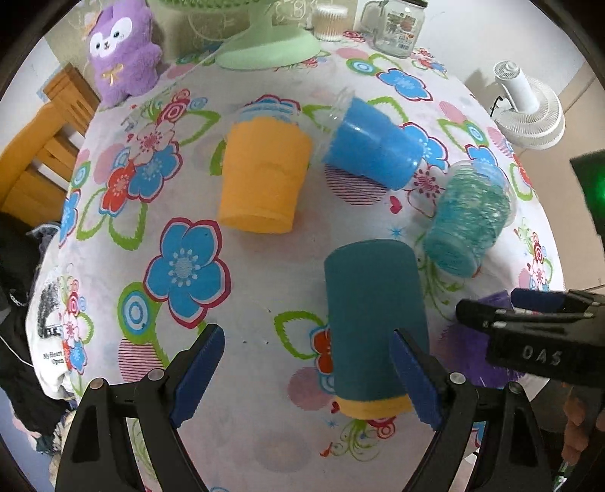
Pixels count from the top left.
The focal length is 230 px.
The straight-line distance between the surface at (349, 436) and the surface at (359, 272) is 14 centimetres.
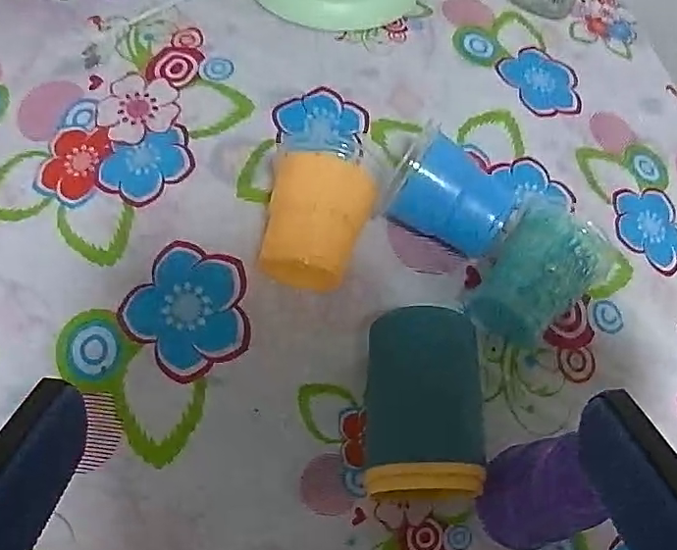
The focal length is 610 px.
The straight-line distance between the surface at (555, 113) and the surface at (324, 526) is 40 centimetres.
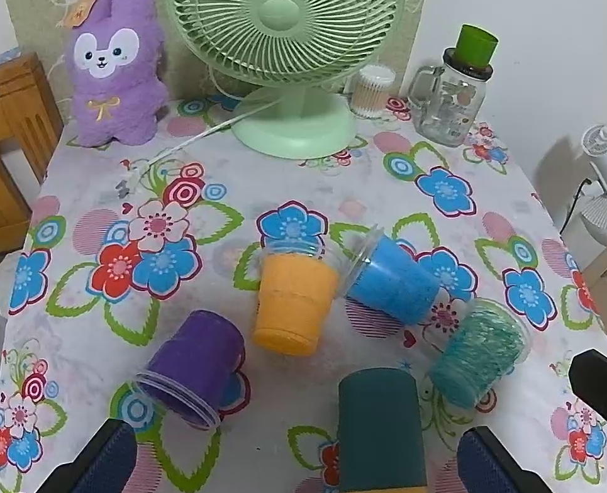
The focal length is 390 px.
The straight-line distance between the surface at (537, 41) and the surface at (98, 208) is 77 centimetres.
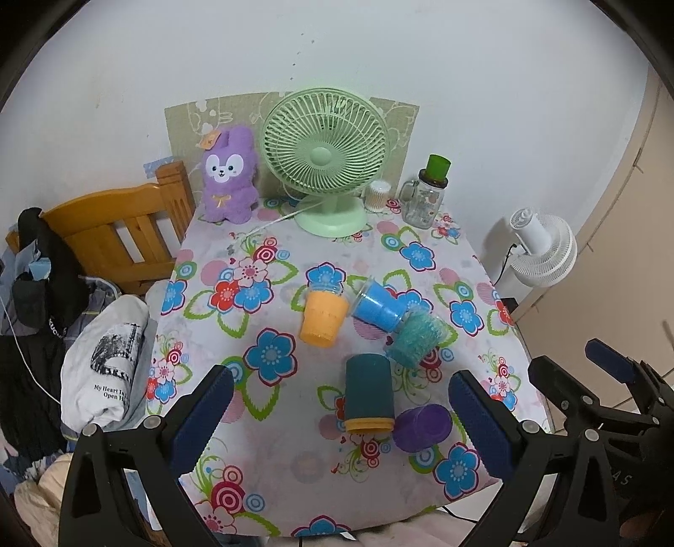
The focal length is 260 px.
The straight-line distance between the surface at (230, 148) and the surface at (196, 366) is 45 centimetres.
